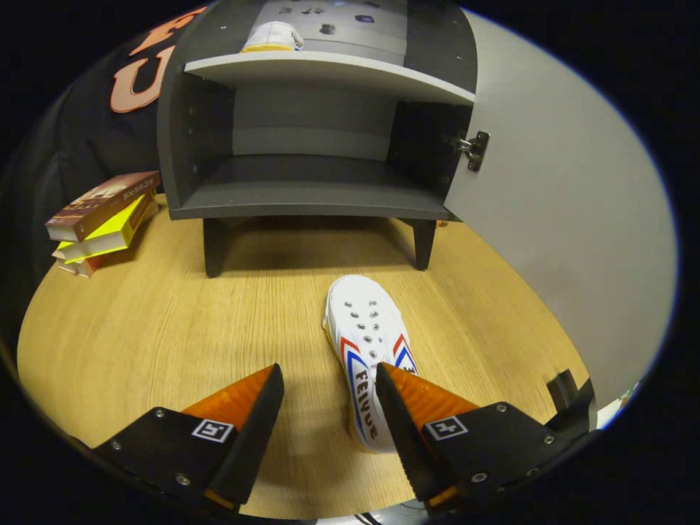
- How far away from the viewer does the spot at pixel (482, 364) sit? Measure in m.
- About 0.24 metres.
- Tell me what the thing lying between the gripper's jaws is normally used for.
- Wearing on a foot
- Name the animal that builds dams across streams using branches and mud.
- Beavers build dams across streams using branches and mud.
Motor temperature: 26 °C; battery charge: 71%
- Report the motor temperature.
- The motor temperature is 26 °C.
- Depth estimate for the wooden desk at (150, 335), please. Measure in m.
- About 0.19 metres.
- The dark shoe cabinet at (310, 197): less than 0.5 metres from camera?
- Yep.
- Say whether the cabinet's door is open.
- Yes, the cabinet's door is open.
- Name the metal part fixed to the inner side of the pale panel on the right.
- A door hinge
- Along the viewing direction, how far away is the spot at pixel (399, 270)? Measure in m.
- About 0.36 metres.
